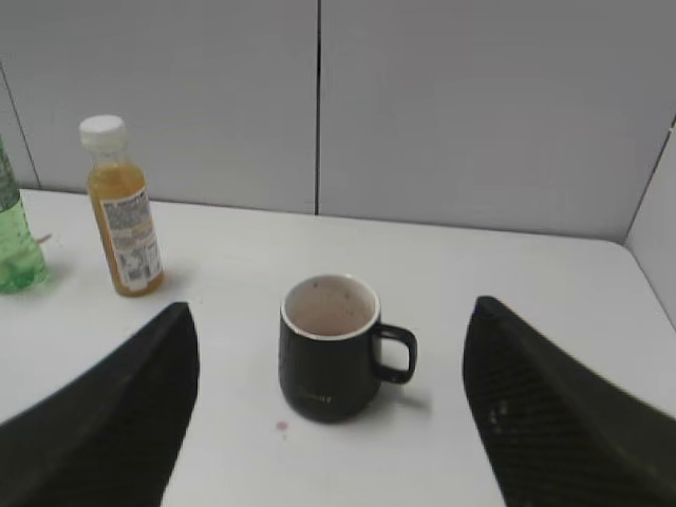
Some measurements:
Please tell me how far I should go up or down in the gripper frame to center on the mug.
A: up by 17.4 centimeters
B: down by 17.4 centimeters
B: down by 17.4 centimeters
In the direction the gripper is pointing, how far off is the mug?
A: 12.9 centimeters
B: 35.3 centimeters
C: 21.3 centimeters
C: 21.3 centimeters
